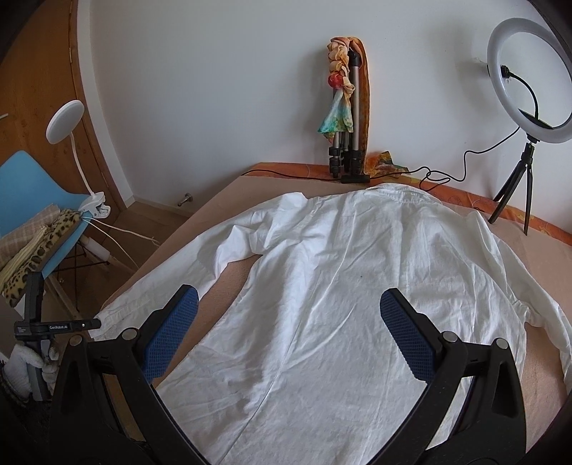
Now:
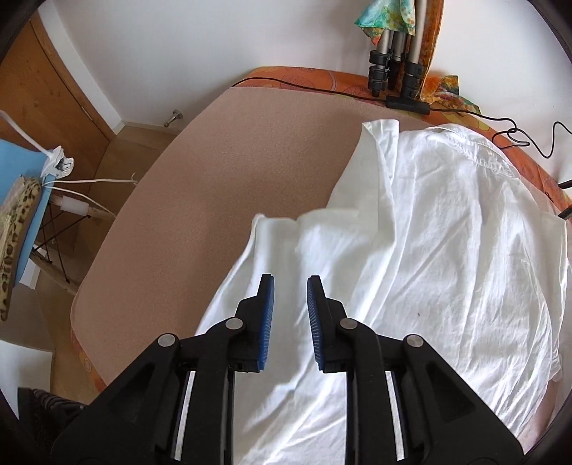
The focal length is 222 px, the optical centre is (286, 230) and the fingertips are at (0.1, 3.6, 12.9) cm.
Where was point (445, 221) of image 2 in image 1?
[374, 233]
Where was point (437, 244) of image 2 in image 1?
[370, 244]
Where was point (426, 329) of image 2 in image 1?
[367, 282]
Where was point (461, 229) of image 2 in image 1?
[386, 234]
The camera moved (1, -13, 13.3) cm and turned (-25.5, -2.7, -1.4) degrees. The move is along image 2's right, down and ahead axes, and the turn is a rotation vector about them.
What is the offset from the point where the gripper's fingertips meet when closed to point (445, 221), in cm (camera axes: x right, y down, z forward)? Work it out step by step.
In image 1: (374, 233)
Lens distortion: significant, but it mostly cancels in the depth
Corrected for the turn = (374, 233) rotated by (25.5, 2.7, 1.4) degrees = (397, 129)
Disparity in y = 129 - 221 = -92 px
Pixels from centre = 129 - 230 = -101 px
Depth = (focal length * move down - pixels from centre * move ahead) / disparity = (222 * (-13) - (-101) * 13.3) / (-92) = (-2886 - (-1343.3)) / (-92) = -1542.7 / (-92) = 16.8 cm
Right of the camera ~ 14.8 cm
Down from the camera ~ -0.8 cm
Offset = (right, down, depth) - fingertips = (14.8, -0.8, 16.8) - (0.1, 3.6, 12.9) = (14.7, -4.4, 3.9) cm
Between the fingers? no
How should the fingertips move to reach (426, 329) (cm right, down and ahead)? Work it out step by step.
In image 1: (367, 282)
Lens distortion: too large to triangulate
Depth by eye ~ 14.0 cm
Right of the camera ~ 11.3 cm
Down from the camera ~ 8.0 cm
Offset = (right, down, depth) - fingertips = (11.3, 8.0, 14.0) - (0.1, 3.6, 12.9) = (11.2, 4.4, 1.1) cm
Between the fingers? no
